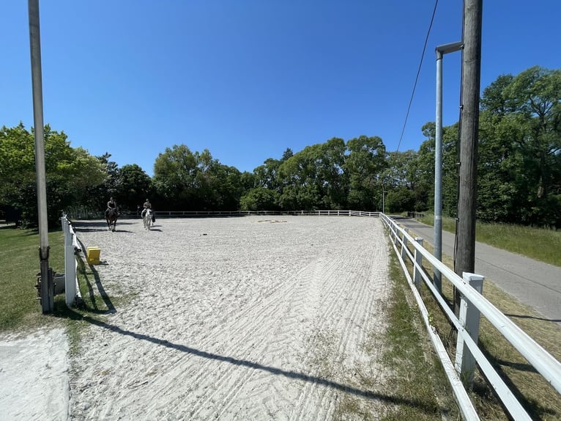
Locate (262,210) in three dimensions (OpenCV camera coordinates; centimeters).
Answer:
(-341, 7, 4900)

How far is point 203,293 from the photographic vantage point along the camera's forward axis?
5004 millimetres

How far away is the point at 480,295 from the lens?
2.07 meters

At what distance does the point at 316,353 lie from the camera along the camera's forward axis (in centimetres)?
305

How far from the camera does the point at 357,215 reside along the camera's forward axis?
41312 mm

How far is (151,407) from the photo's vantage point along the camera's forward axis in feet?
7.31

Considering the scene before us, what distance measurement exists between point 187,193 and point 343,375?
4442 cm

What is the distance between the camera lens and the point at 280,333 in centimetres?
350

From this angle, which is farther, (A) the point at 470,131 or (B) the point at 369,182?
(B) the point at 369,182

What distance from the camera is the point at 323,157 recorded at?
48156mm

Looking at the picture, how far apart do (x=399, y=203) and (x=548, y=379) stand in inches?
2130

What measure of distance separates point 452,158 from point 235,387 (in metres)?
31.8

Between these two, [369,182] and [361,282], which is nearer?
[361,282]

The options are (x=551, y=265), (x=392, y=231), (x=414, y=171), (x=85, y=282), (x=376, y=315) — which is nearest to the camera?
(x=376, y=315)

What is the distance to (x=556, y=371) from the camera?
1157 millimetres

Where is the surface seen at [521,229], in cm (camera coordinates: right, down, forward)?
(1310, 102, 1404)

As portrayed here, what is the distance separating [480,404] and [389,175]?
161 feet

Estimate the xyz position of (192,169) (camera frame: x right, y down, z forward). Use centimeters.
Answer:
(-1565, -721, 4572)

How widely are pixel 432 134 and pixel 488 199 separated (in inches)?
468

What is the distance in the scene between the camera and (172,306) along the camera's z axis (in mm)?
4320

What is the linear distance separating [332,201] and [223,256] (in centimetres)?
4069

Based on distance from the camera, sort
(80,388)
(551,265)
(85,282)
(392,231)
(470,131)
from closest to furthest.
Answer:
(80,388)
(470,131)
(85,282)
(551,265)
(392,231)

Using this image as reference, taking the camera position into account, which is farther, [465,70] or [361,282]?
[361,282]
